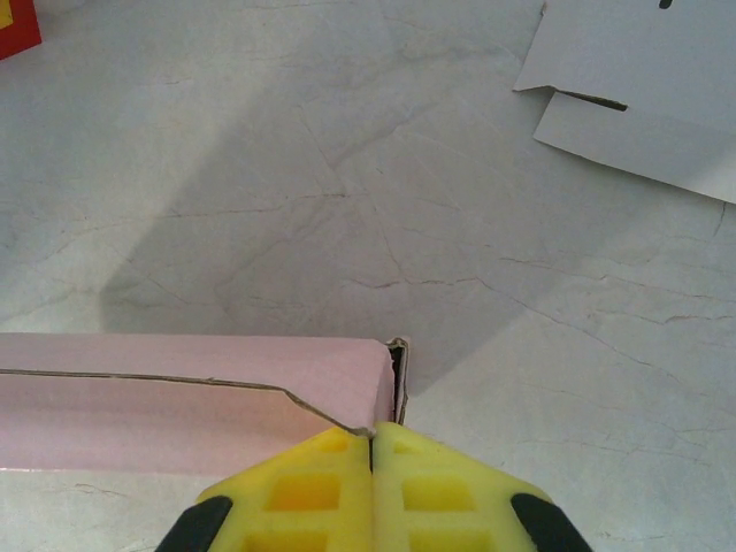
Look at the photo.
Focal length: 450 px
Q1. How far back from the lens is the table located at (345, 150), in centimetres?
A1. 25 cm

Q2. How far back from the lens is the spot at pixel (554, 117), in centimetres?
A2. 23 cm

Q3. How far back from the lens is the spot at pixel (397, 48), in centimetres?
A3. 25 cm

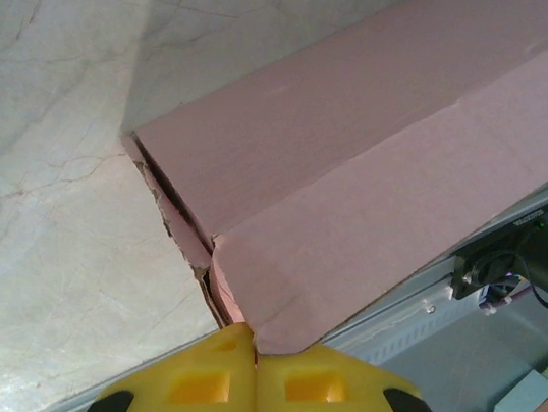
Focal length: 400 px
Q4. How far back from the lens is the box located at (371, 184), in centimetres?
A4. 10 cm

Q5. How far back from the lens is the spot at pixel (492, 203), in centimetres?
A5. 10 cm

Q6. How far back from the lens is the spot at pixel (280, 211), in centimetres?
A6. 10 cm

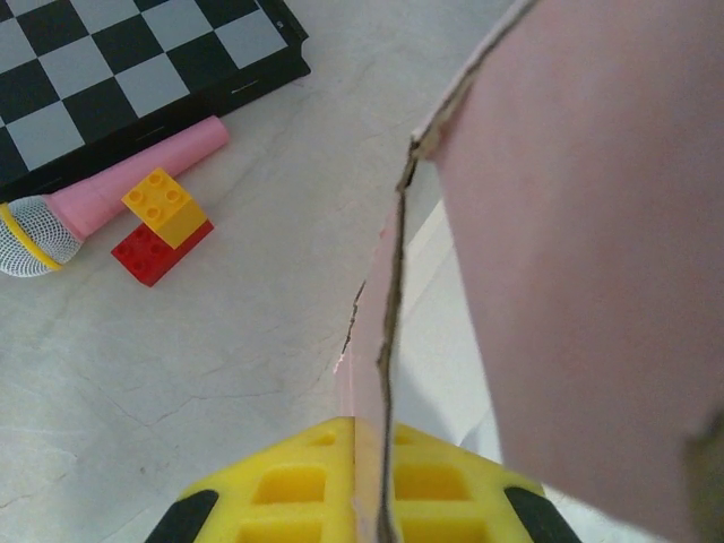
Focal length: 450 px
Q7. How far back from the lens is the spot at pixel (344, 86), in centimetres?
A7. 37 cm

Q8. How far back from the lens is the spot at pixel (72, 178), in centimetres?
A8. 31 cm

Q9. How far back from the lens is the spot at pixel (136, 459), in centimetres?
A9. 29 cm

